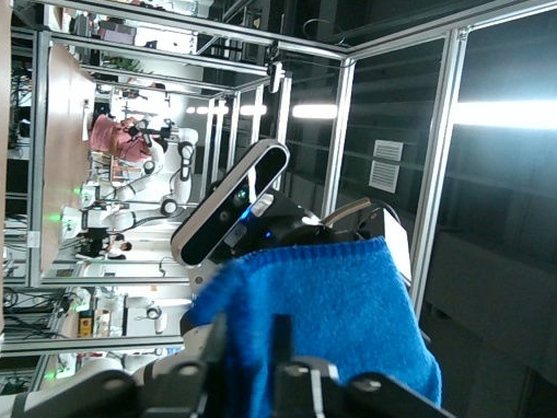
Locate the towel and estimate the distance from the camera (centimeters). 332,301, 19.5 cm
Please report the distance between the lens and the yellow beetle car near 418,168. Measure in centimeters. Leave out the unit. not in frame
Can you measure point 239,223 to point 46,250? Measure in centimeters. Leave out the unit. 237.4
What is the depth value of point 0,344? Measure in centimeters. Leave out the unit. 145.3
